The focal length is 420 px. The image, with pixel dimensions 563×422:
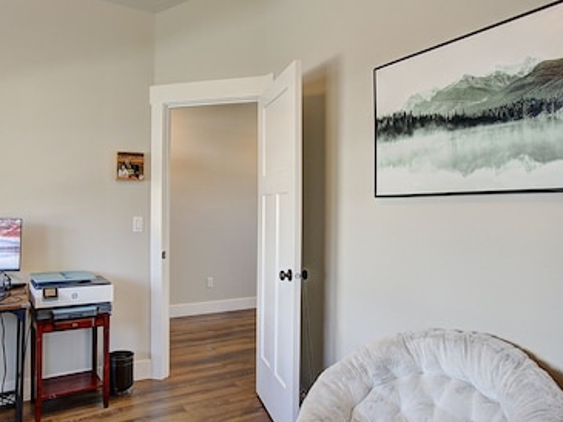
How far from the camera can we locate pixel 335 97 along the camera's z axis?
8.04ft

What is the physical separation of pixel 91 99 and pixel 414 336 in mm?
2664

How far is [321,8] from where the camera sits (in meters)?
2.52

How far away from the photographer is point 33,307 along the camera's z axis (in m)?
2.41

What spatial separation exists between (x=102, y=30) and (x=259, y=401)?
294cm

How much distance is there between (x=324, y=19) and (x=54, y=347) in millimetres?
2836

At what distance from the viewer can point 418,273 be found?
1927 millimetres

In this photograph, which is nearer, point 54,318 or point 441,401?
point 441,401

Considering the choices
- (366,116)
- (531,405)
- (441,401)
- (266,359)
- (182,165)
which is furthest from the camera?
(182,165)

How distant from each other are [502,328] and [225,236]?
399cm

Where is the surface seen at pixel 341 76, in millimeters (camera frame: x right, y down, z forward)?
(317, -751, 2385)

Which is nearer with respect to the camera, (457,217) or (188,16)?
(457,217)

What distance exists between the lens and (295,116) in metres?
2.29

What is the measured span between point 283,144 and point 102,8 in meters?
1.87

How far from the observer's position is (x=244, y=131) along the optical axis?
5.36 meters

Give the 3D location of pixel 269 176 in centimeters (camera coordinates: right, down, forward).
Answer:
(-10, -23, 274)

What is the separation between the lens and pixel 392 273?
2.07 metres

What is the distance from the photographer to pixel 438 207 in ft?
6.01

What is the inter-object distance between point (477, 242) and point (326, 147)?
1.11 meters

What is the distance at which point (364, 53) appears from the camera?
2.21 metres

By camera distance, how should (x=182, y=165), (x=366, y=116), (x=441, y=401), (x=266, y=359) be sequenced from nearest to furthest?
(x=441, y=401) → (x=366, y=116) → (x=266, y=359) → (x=182, y=165)

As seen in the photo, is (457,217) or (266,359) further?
(266,359)

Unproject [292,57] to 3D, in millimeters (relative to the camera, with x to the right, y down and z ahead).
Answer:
(56, -1031, 2839)
